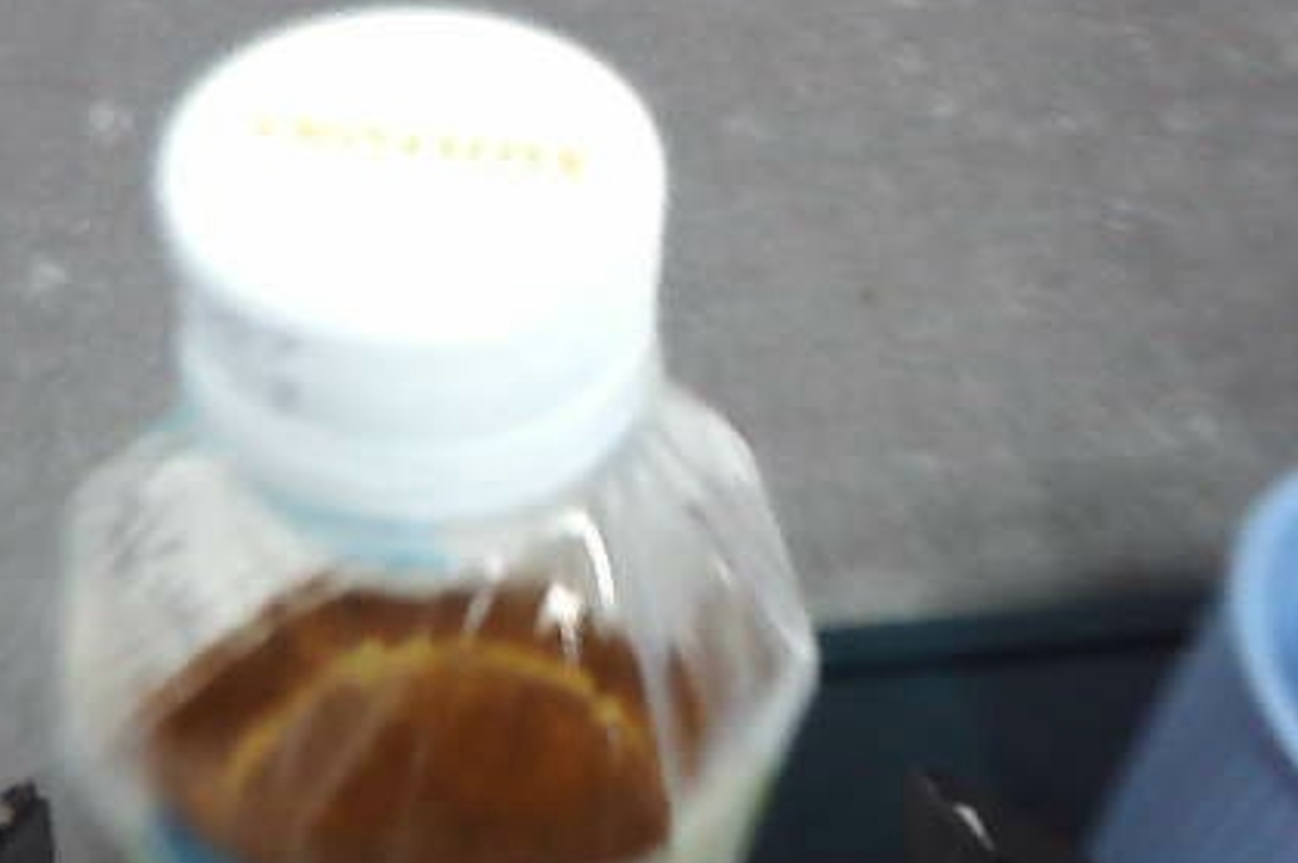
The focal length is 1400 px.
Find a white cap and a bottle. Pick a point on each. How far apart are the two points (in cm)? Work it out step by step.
White cap: at (414, 174), depth ≈ 9.4 cm
Bottle: at (414, 762), depth ≈ 10.6 cm
Offset across the image ≈ 4.2 cm
Depth offset = 10.6 − 9.4 = 1.2 cm
Total distance = √(offset across the image² + depth offset²) = √(4.2² + 1.2²) = 4.4 cm
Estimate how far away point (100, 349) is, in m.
0.37
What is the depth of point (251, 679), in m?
0.11
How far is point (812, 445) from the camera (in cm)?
35.5
